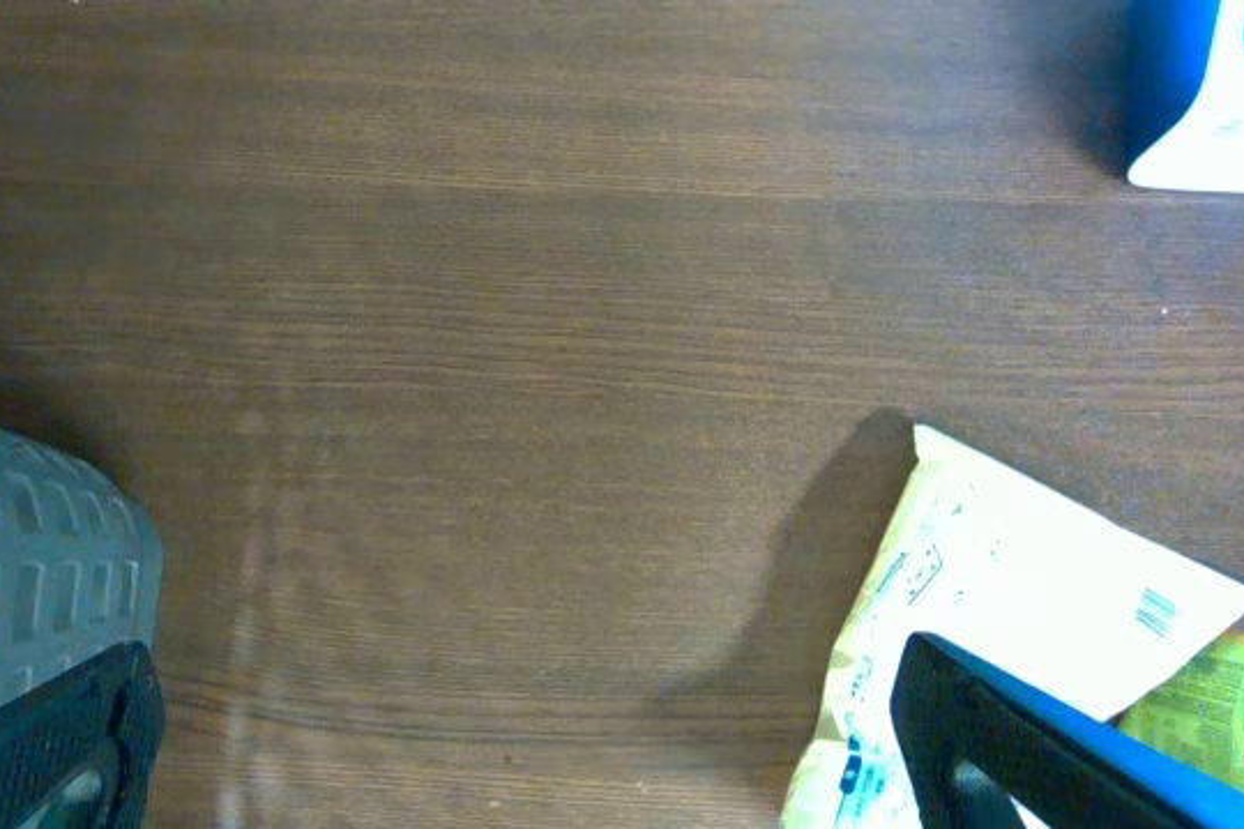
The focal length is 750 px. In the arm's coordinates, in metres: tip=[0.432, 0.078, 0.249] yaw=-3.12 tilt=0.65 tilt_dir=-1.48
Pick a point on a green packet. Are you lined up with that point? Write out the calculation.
Green packet: pixel (1199, 717)
Going straight down, the gripper lands at: (556, 593)
Offset right in the picture ≈ 0.249 m
Offset up in the picture ≈ -0.041 m
Picture right, in the arm's axes = (cos(yaw), sin(yaw)) = (cos(-3.12), sin(-3.12)) = (-1.000, -0.022)
Picture up, in the arm's axes = (-sin(yaw), cos(yaw)) = (0.022, -1.000)
Move = offset right · picture right + offset up · picture up = 0.249 · (-1.000, -0.022) + (-0.041) · (0.022, -1.000) = (-0.250, 0.036) m
New position = tip + move = (0.432, 0.078) + (-0.250, 0.036) = (0.182, 0.114) m
Distance to move = √((-0.250)² + 0.036²) = 0.253 m
Lined up (within 0.02 m)? 0.253 ≥ 0.02, so no
